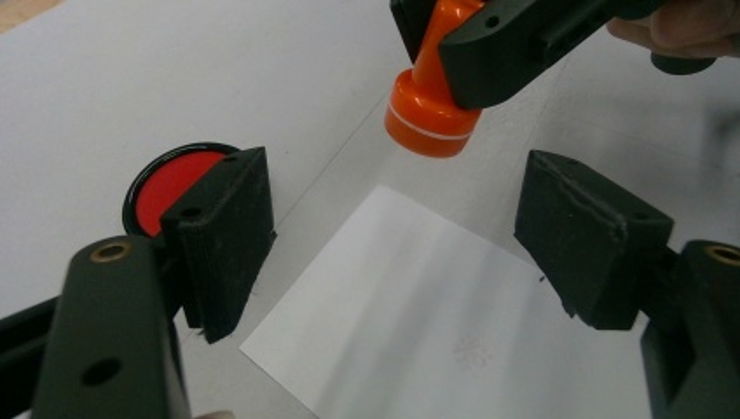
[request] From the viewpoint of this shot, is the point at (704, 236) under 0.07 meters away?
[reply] No
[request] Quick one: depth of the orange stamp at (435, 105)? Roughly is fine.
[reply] The camera is 0.10 meters from the orange stamp at (435, 105).
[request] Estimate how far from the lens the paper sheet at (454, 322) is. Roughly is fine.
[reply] Roughly 0.16 meters from the viewpoint.
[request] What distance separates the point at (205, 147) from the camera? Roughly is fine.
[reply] I'd estimate 0.20 meters.
